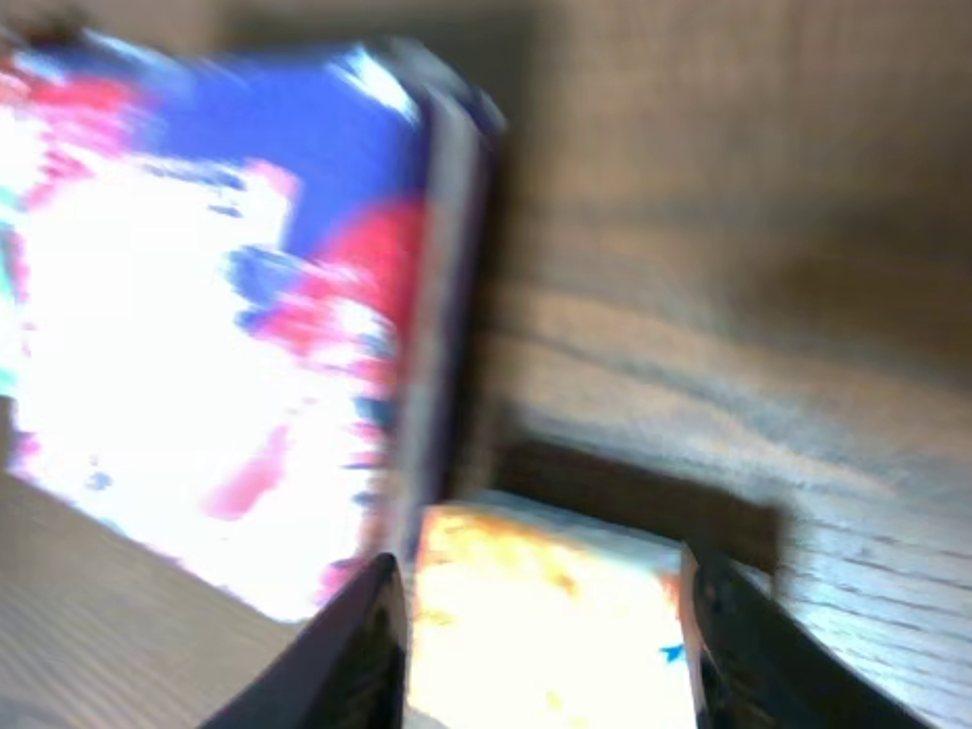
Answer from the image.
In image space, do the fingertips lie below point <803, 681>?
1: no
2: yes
1
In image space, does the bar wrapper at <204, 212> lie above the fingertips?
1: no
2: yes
2
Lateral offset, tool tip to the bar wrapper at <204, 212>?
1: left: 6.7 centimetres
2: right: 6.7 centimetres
1
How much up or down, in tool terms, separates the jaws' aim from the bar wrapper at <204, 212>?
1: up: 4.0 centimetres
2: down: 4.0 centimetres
1
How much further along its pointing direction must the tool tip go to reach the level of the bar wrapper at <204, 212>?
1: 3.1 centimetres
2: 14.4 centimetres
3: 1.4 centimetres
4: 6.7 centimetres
4
